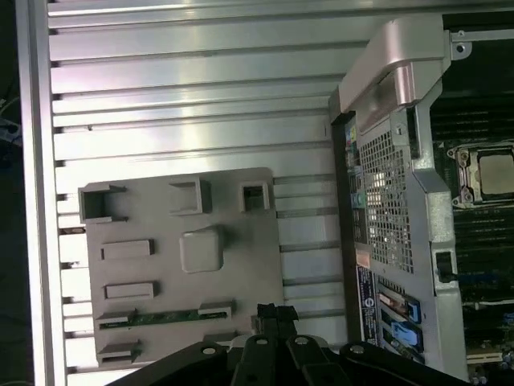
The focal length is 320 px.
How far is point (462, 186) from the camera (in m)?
0.35
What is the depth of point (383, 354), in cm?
10.8
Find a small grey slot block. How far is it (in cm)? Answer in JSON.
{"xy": [140, 248], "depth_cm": 35.0}
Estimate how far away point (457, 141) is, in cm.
36.0
